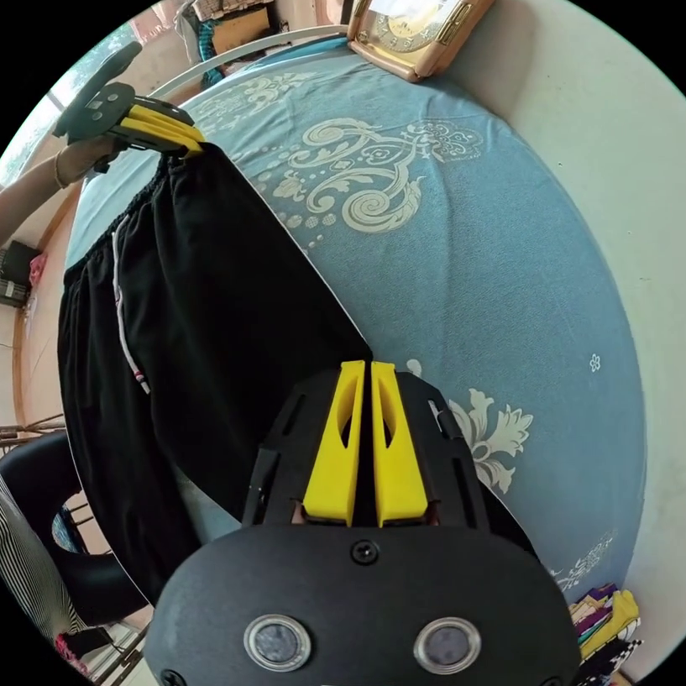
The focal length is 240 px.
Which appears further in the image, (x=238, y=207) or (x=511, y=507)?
(x=238, y=207)

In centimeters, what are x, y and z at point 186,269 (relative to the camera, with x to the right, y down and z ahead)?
(-21.2, -10.3, 28.0)

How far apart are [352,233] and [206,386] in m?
0.254

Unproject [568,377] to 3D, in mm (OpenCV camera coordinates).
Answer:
(300, 36, 222)

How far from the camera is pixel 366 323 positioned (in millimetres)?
258

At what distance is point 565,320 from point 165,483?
58.6 centimetres

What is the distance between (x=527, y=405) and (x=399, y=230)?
26.6cm

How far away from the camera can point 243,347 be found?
263 millimetres

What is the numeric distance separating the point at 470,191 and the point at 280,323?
318 millimetres

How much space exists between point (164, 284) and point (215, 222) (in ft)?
0.362

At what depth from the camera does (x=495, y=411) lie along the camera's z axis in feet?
0.745

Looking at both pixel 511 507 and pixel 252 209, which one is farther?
pixel 252 209

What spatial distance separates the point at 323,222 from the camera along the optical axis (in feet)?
0.936

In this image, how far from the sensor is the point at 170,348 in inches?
10.57

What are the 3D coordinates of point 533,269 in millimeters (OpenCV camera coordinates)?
(252, -108, 248)

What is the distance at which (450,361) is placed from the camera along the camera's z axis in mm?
241

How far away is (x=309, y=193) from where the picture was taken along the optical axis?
0.970 ft

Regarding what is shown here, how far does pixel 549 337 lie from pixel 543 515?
25.2 cm

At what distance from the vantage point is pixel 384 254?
269 mm

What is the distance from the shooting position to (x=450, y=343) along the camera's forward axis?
245mm
